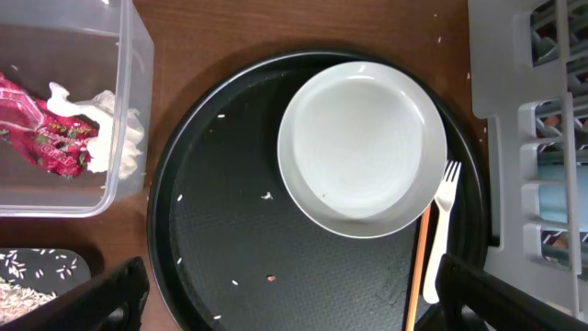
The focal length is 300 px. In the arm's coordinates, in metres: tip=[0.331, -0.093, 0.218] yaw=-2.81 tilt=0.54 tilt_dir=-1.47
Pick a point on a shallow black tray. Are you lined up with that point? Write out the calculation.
Shallow black tray: at (242, 237)
Going straight down, the gripper lands at: (264, 212)
Error right in the image ≈ -0.023 m
Error up in the image ≈ -0.027 m
Image right, in the arm's axes = (cos(yaw), sin(yaw)) = (cos(-2.81), sin(-2.81)) = (-0.946, -0.326)
Image up, in the arm's axes = (-sin(yaw), cos(yaw)) = (0.326, -0.946)
Move = error right × image right + error up × image up = -0.023 × (-0.946, -0.326) + (-0.027) × (0.326, -0.946) = (0.013, 0.033) m
Target = tip + move = (0.331, -0.093) + (0.013, 0.033) = (0.344, -0.060) m
Length of the move = √(0.013² + 0.033²) = 0.035 m
Lined up (within 0.02 m)? 0.035 ≥ 0.02, so no
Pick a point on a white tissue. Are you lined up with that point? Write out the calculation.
White tissue: at (96, 108)
Going straight down, the gripper lands at: (264, 212)
Error right in the image ≈ -0.157 m
Error up in the image ≈ 0.097 m
Image right, in the arm's axes = (cos(yaw), sin(yaw)) = (cos(-2.81), sin(-2.81)) = (-0.946, -0.326)
Image up, in the arm's axes = (-sin(yaw), cos(yaw)) = (0.326, -0.946)
Move = error right × image right + error up × image up = -0.157 × (-0.946, -0.326) + 0.097 × (0.326, -0.946) = (0.180, -0.041) m
Target = tip + move = (0.331, -0.093) + (0.180, -0.041) = (0.511, -0.134) m
Length of the move = √(0.180² + (-0.041)²) = 0.185 m
Lined up (within 0.02 m)? 0.185 ≥ 0.02, so no
